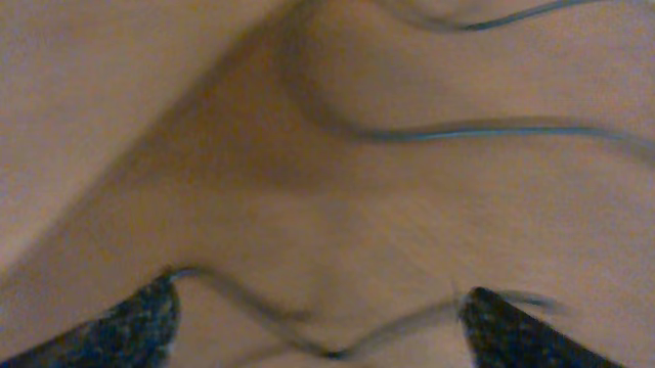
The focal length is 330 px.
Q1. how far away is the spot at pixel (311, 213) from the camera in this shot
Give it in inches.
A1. 7.4 inches

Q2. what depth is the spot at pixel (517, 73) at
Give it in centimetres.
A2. 21.5 centimetres

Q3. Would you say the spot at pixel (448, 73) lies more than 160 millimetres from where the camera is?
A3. Yep

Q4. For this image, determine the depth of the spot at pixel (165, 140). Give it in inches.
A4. 8.1 inches

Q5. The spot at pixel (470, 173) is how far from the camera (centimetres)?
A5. 19.3 centimetres

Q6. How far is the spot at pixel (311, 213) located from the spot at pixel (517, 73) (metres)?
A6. 0.162 metres

